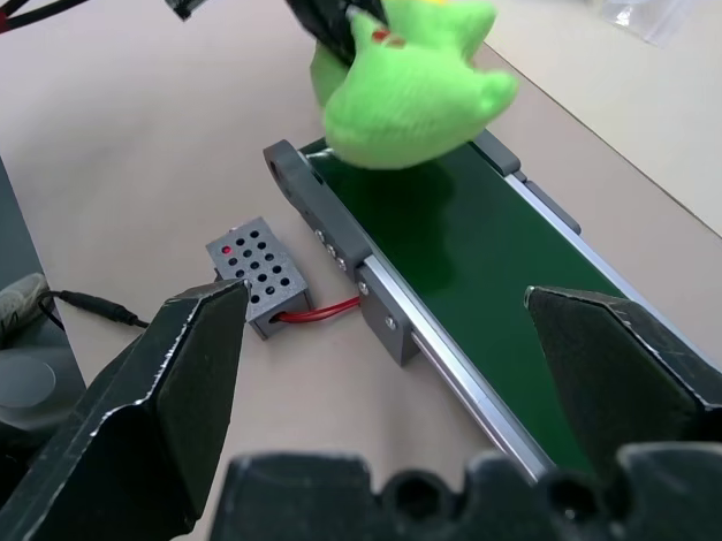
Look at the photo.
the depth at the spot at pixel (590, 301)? About 3.1in.
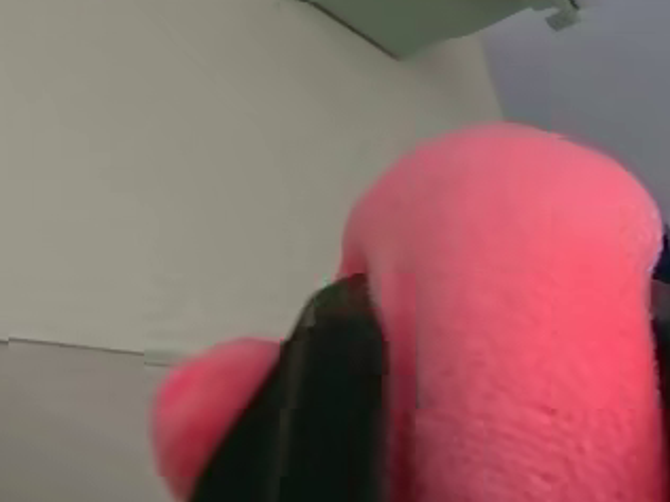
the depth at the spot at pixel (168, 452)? About 3.4in.
